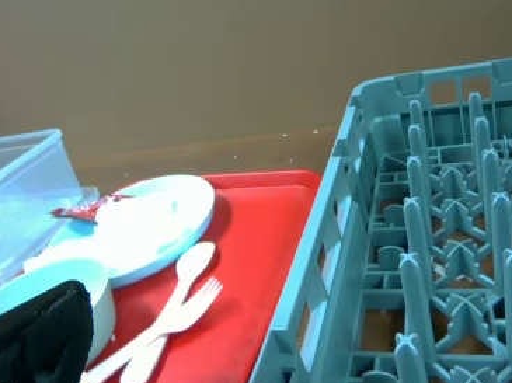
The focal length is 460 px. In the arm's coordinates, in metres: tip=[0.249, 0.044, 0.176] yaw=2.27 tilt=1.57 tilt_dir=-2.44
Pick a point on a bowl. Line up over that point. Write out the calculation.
Bowl: at (83, 270)
Where the gripper would land: below the picture
Offset right in the picture ≈ -0.238 m
Offset up in the picture ≈ 0.237 m
Picture right, in the arm's axes = (cos(yaw), sin(yaw)) = (cos(2.27), sin(2.27)) = (-0.644, 0.765)
Picture up, in the arm's axes = (-sin(yaw), cos(yaw)) = (-0.765, -0.644)
Move = offset right × picture right + offset up × picture up = -0.238 × (-0.644, 0.765) + 0.237 × (-0.765, -0.644) = (-0.028, -0.335) m
Target = tip + move = (0.249, 0.044) + (-0.028, -0.335) = (0.221, -0.291) m
Distance to move = √((-0.028)² + (-0.335)²) = 0.336 m
Already lined up (within 0.02 m)? 0.336 ≥ 0.02, so no
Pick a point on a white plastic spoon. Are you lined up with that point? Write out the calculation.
White plastic spoon: at (192, 263)
Where the gripper would land: below the picture
Offset right in the picture ≈ -0.153 m
Offset up in the picture ≈ 0.259 m
Picture right, in the arm's axes = (cos(yaw), sin(yaw)) = (cos(2.27), sin(2.27)) = (-0.644, 0.765)
Picture up, in the arm's axes = (-sin(yaw), cos(yaw)) = (-0.765, -0.644)
Move = offset right × picture right + offset up × picture up = -0.153 × (-0.644, 0.765) + 0.259 × (-0.765, -0.644) = (-0.100, -0.284) m
Target = tip + move = (0.249, 0.044) + (-0.100, -0.284) = (0.149, -0.240) m
Distance to move = √((-0.100)² + (-0.284)²) = 0.301 m
Lined up (within 0.02 m)? 0.301 ≥ 0.02, so no
